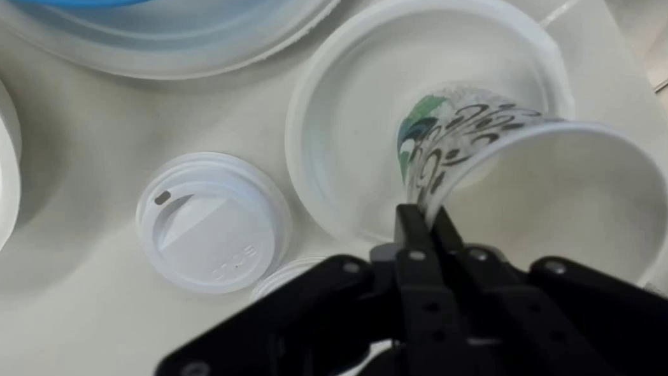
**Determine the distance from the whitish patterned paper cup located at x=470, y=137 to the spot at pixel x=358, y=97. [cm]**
10.0

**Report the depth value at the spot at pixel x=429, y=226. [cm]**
15.3

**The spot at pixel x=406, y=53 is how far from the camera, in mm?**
241

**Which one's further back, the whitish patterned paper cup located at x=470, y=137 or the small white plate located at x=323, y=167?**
small white plate

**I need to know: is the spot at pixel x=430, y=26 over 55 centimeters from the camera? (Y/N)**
N.

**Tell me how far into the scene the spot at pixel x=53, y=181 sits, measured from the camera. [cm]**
26.9

